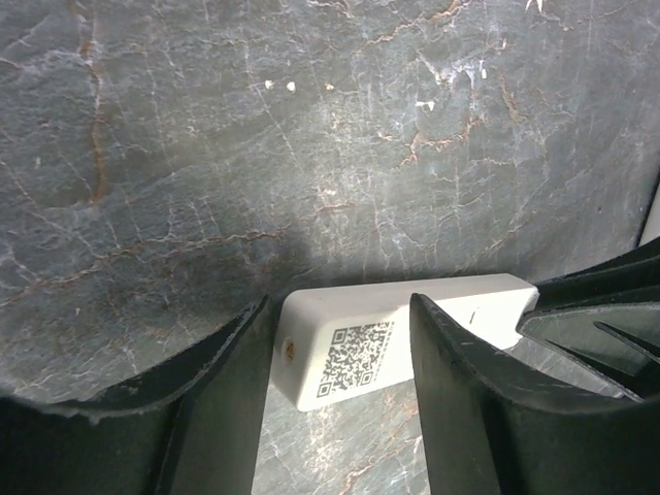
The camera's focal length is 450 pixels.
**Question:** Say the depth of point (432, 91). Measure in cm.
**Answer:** 16.4

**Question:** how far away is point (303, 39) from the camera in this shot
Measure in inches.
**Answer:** 5.1

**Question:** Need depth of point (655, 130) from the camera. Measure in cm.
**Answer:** 29.5

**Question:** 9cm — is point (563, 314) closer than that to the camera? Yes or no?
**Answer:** No.

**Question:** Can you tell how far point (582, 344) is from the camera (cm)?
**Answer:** 22.1

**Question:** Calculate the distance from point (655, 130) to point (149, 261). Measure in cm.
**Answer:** 33.3

